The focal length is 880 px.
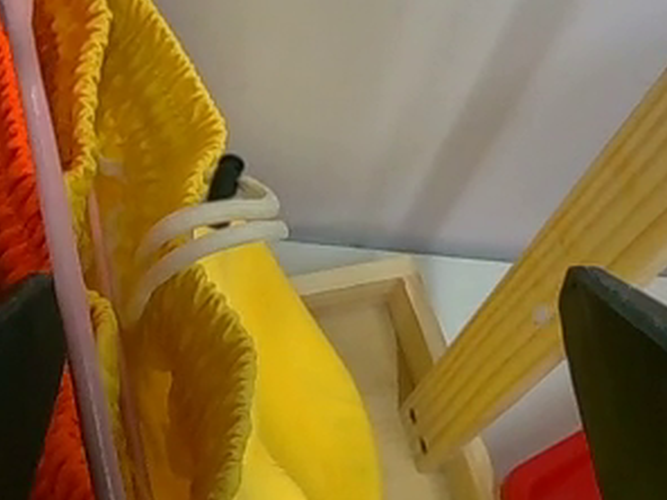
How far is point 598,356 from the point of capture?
0.134 metres

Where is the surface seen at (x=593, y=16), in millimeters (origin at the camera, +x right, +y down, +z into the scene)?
(140, -126, 467)

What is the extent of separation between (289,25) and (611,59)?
0.185 m

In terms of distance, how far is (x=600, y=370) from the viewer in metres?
0.133

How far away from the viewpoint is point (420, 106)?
1.766ft

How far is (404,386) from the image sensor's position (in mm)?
619

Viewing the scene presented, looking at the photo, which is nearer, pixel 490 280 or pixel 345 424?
pixel 345 424

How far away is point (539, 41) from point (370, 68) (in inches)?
3.79

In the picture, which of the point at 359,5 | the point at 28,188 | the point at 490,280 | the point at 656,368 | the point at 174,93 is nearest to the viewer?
the point at 656,368

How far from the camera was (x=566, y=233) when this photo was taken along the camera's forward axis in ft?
1.233

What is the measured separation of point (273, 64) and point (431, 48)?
0.090 meters

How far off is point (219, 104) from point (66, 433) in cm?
39.2

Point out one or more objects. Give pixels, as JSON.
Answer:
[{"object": "pink hanger", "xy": [55, 221]}]

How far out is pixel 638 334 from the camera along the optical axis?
11.6 centimetres

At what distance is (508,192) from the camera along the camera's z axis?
625mm

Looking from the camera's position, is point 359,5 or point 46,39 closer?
point 46,39

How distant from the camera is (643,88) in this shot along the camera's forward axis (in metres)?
0.522

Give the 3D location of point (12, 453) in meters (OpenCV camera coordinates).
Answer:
(-0.045, 0.028, 0.125)
